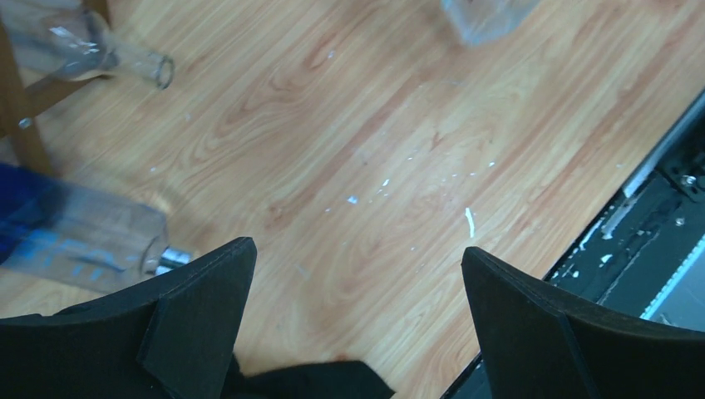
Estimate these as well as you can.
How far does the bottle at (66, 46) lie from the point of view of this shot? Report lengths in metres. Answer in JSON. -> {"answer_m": 0.280}
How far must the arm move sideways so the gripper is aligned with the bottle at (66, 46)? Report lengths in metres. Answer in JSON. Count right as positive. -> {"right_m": -0.233}
